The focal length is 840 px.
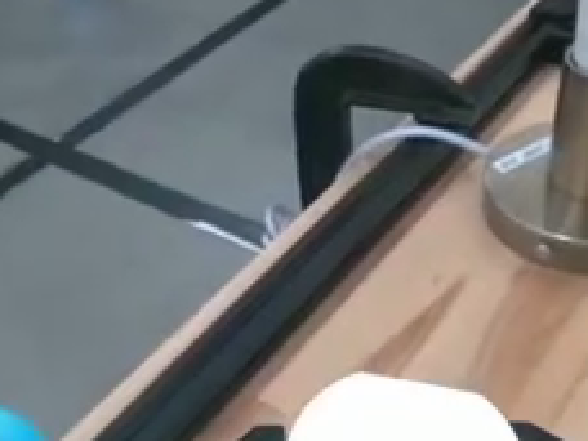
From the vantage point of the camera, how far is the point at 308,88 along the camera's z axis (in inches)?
18.21

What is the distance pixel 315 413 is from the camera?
0.306ft

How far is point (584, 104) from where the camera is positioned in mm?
352

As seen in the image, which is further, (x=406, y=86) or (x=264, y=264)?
(x=406, y=86)

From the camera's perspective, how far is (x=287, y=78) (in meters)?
2.250

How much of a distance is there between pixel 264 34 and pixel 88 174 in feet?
2.414

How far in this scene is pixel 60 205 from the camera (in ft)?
6.263

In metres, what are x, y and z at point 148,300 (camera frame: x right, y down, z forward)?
(-0.282, 0.158, 1.633)

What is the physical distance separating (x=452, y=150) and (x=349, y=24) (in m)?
2.105

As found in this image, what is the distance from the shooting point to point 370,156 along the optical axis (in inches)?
17.10

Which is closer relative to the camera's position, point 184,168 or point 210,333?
point 210,333

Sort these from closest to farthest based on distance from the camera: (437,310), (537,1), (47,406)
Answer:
(437,310) → (537,1) → (47,406)

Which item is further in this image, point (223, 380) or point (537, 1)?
point (537, 1)

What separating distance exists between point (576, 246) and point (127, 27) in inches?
93.63

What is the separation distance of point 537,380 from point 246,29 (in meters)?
2.272

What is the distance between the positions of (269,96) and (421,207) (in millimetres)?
1810

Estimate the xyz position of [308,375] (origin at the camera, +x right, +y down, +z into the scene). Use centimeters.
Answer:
(0.6, 6.3, 33.3)

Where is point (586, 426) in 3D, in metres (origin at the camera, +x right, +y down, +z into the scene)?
(0.108, 0.076, 0.299)

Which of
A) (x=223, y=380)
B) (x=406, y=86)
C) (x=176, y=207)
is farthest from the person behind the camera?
(x=176, y=207)

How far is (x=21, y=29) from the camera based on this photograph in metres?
2.631

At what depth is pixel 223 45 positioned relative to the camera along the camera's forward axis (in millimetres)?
2438

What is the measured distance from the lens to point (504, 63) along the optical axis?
0.479 meters

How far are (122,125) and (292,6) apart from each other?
2.389 ft
